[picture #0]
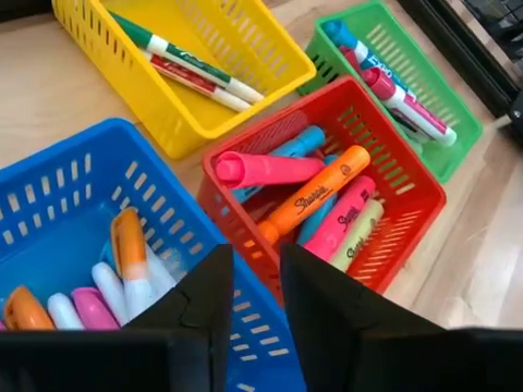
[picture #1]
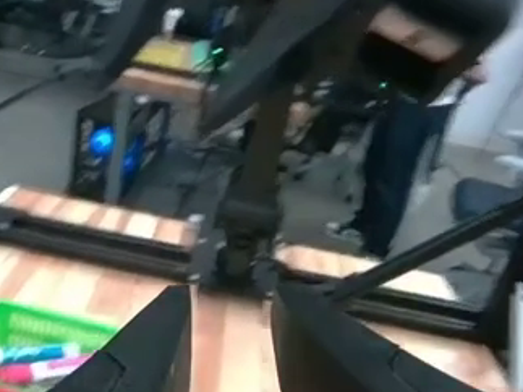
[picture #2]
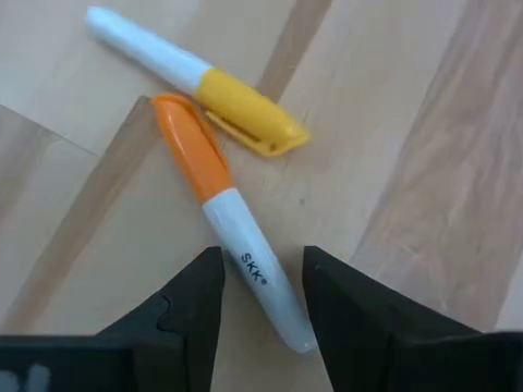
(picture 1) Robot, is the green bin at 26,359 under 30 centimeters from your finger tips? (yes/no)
No
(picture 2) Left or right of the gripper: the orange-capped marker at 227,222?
left
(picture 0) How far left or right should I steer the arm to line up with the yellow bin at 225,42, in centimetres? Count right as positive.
-1.2
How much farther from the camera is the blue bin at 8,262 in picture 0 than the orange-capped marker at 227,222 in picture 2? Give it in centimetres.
7.2
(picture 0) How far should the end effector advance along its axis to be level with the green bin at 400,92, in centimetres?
18.2
